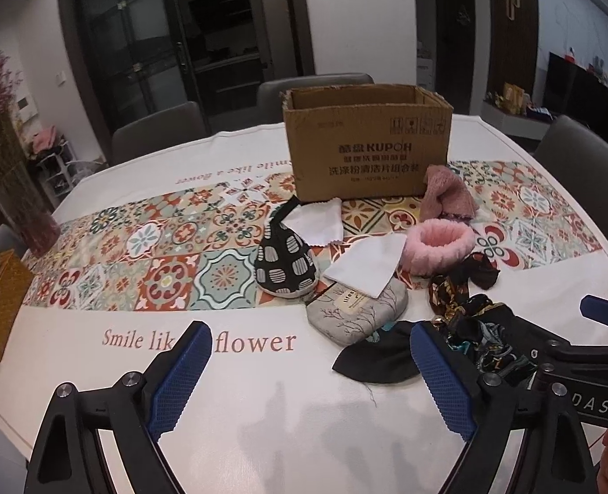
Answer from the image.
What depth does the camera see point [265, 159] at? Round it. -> approximately 22 in
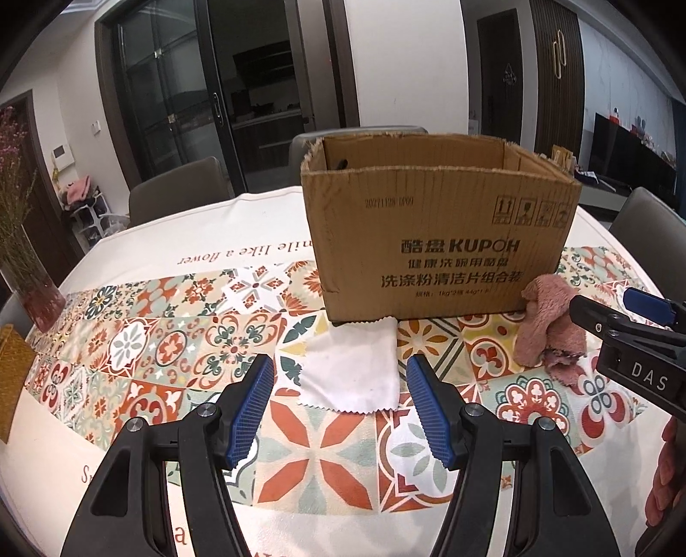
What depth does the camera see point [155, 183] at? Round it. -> approximately 23 in
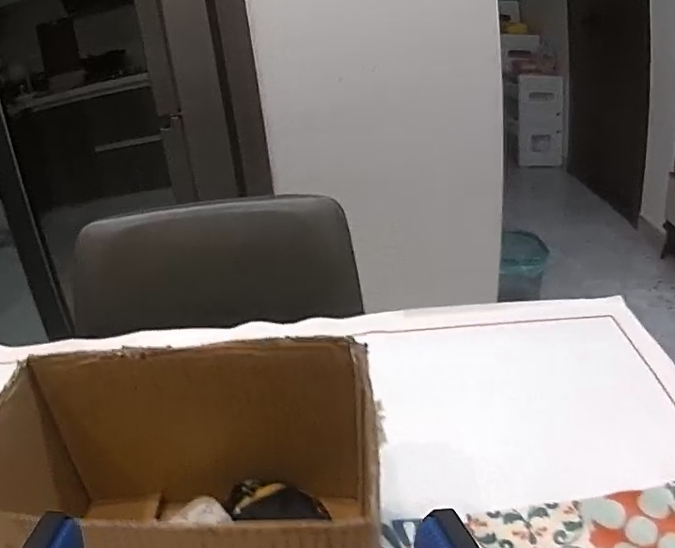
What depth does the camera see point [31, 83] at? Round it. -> approximately 130 in
